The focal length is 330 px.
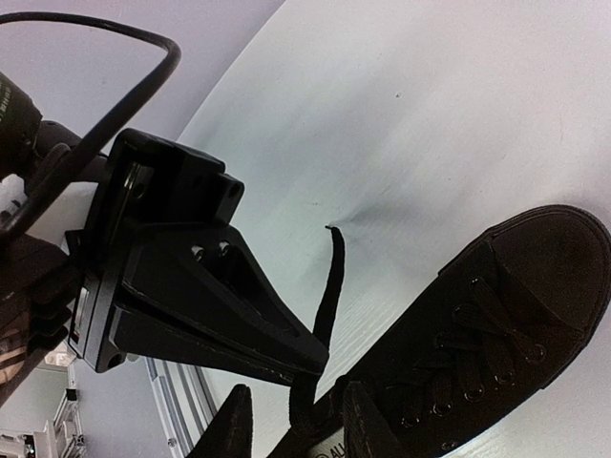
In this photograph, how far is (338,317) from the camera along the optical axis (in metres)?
0.237

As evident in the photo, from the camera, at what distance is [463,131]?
0.211 m

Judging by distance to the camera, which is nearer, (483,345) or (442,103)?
(483,345)

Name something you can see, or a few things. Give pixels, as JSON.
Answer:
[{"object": "thin black lace", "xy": [332, 277]}]

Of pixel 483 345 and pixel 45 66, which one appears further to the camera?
pixel 45 66

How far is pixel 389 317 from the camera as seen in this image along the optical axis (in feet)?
0.693

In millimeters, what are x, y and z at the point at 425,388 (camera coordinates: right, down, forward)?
(60, 76, 136)

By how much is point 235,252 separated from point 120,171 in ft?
0.202

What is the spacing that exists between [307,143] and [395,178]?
0.109 m

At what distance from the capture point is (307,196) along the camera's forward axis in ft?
0.963

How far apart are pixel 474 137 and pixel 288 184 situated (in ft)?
0.576

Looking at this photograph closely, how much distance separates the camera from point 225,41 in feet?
1.577

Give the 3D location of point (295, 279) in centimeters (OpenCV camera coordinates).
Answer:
(-0.3, 4.2, 27.6)

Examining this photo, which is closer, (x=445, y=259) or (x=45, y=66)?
(x=445, y=259)

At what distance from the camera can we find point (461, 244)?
0.193 metres

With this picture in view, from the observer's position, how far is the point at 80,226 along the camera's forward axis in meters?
0.108

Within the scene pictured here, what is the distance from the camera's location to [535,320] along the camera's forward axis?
0.118 meters

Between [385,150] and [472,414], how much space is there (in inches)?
7.81
